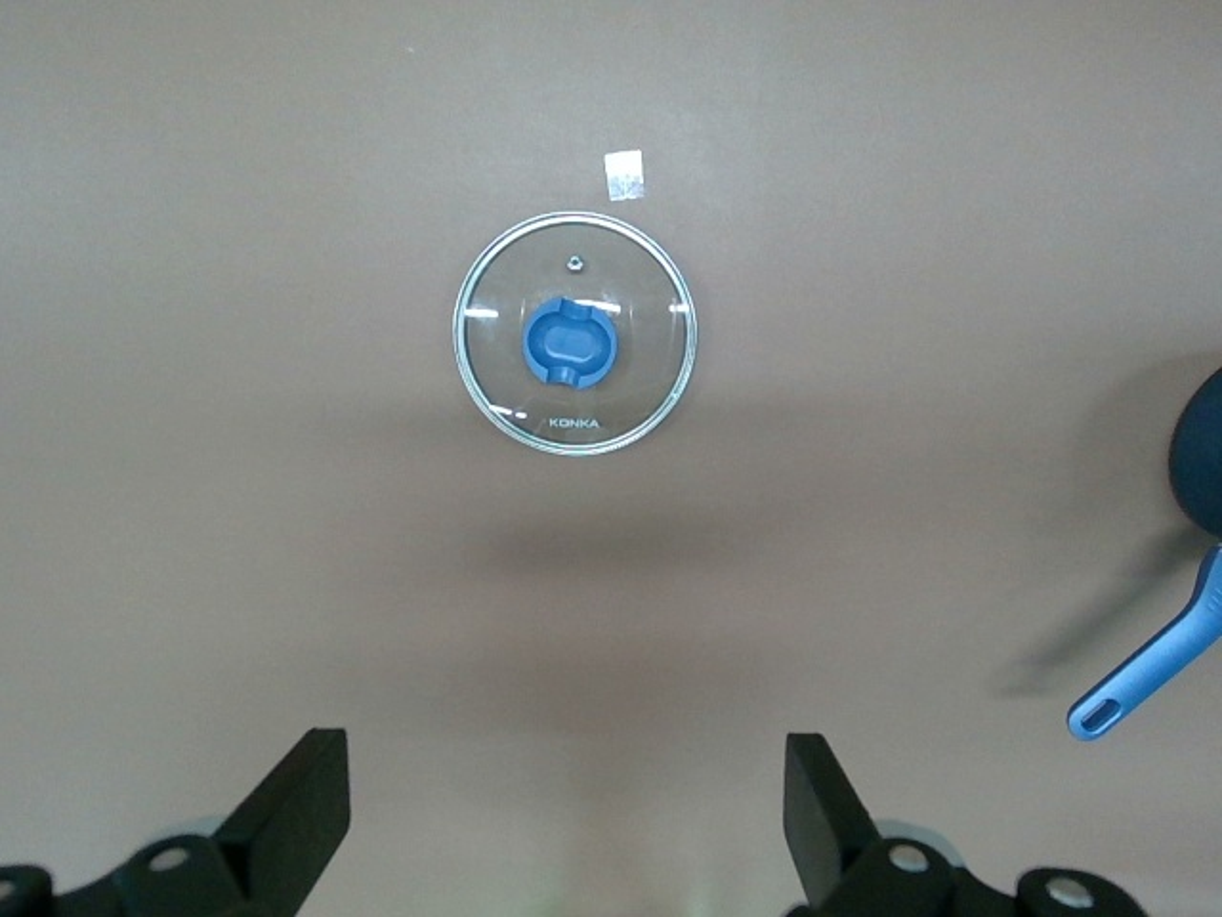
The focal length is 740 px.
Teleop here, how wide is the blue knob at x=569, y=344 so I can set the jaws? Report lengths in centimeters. 6.0 centimeters
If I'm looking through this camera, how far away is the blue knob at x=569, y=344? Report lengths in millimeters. 483 millimeters
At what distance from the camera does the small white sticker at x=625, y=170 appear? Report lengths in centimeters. 49.7 centimeters
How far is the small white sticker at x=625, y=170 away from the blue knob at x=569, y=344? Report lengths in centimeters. 12.6 centimeters
